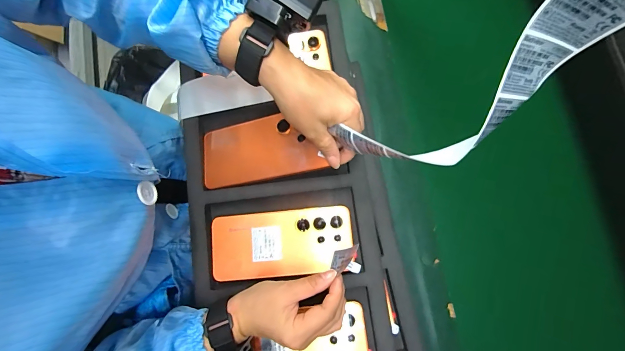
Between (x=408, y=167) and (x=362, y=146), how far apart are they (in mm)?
267

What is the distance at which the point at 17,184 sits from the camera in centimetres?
19.7

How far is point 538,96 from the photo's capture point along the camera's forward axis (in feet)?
1.52

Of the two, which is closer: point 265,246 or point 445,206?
point 265,246

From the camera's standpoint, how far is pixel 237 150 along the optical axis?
37.9 centimetres

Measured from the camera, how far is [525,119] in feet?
1.54

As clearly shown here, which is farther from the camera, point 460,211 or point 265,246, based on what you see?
point 460,211

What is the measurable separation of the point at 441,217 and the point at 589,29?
379 millimetres

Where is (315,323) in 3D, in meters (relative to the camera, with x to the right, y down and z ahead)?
(0.003, 0.138, 0.284)

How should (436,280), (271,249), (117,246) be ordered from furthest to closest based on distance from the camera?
1. (436,280)
2. (271,249)
3. (117,246)

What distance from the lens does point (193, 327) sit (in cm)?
29.5

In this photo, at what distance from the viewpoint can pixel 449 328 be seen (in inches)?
18.91

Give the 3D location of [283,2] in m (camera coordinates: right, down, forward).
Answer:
(-0.024, -0.141, 0.249)

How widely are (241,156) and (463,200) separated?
37.1 cm

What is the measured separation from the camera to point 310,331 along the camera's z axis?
0.925ft

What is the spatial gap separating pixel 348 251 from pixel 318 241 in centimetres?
5.3

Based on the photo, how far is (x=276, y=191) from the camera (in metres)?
0.37

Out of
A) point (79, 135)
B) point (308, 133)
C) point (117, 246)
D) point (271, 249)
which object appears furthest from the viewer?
point (271, 249)

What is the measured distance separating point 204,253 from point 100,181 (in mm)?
176

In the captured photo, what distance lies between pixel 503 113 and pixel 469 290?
0.39 meters

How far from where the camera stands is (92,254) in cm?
20.8

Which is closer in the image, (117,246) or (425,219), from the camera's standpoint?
(117,246)

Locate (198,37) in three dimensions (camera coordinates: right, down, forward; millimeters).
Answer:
(-92, -111, 246)
